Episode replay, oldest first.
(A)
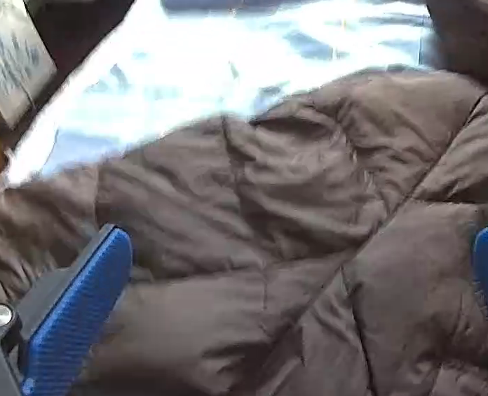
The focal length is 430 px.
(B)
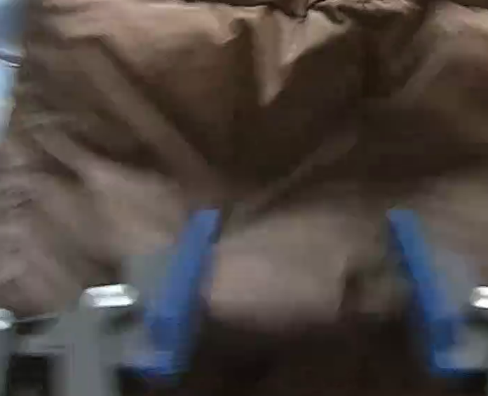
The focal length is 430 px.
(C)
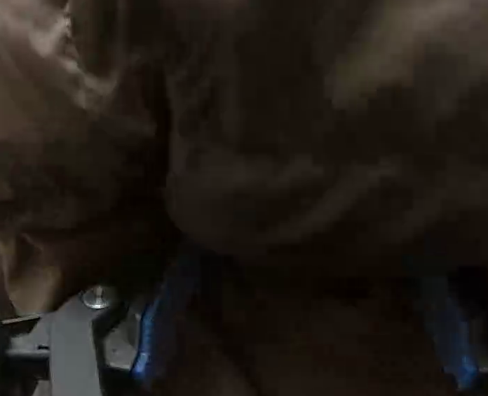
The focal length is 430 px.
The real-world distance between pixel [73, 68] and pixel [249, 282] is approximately 65 millimeters.
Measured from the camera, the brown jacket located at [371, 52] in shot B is 149 millimeters away.
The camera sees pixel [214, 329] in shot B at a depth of 140 millimeters.
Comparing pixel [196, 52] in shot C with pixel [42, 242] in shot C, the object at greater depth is pixel [42, 242] in shot C.
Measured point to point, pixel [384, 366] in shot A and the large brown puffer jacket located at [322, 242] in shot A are 90 millimeters apart.
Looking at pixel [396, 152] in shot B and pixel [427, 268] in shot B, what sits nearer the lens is pixel [427, 268] in shot B.
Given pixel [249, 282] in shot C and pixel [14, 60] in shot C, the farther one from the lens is pixel [249, 282] in shot C.
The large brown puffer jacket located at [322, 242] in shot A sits 278 millimeters from the camera.
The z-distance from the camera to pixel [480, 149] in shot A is 289 millimeters.
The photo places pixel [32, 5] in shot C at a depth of 69 millimeters.
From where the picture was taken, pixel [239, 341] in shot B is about 141 millimeters away.
